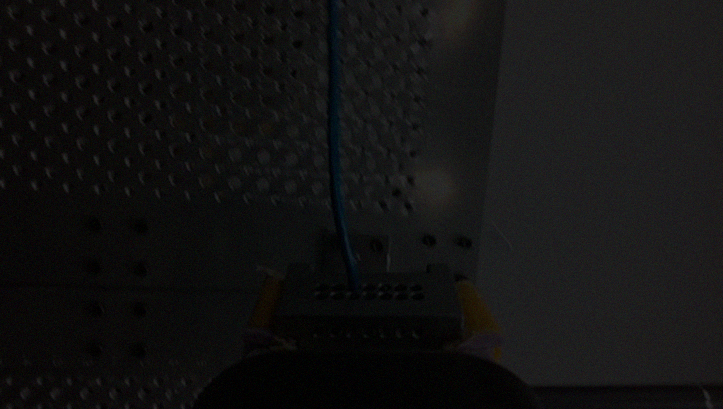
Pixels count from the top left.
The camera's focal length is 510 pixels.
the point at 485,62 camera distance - 386 mm.
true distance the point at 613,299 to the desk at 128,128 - 420 mm.
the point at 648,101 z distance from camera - 422 mm.
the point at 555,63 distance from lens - 405 mm.
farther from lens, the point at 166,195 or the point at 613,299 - The point at 613,299.
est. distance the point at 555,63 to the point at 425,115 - 114 mm.
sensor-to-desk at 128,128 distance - 355 mm.
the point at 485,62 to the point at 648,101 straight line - 148 mm.
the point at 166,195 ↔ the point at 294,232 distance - 94 mm.
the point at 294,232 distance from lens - 383 mm.
